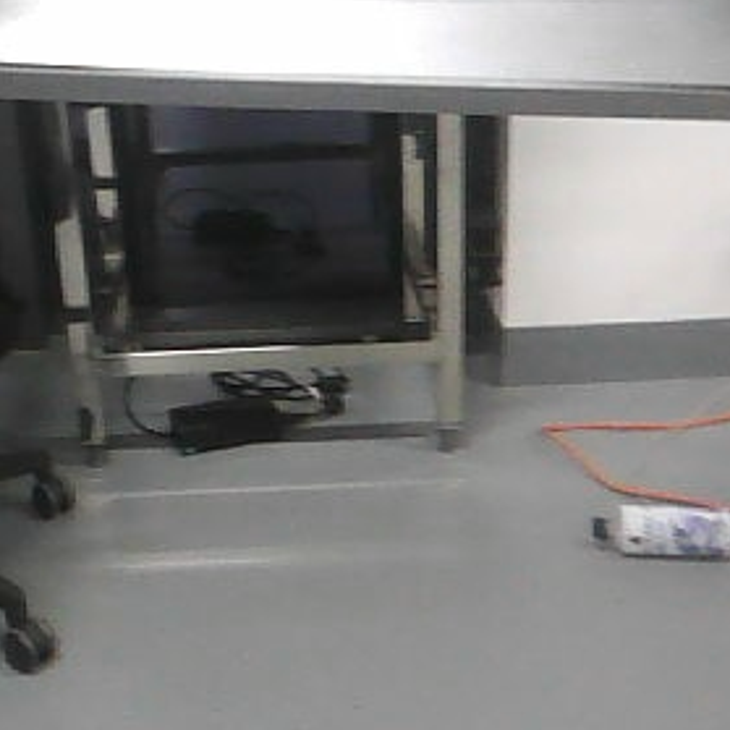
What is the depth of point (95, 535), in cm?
186.8
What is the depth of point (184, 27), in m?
0.287
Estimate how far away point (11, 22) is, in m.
0.288
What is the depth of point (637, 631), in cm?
162.1
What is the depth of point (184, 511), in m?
1.918
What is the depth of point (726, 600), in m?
1.672
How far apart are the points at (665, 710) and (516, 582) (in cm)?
31.1
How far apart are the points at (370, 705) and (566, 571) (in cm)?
40.0
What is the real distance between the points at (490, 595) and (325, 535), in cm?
29.1
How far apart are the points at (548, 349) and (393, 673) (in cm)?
88.5
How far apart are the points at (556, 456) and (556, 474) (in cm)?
7.4
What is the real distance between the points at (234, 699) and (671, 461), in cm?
85.6
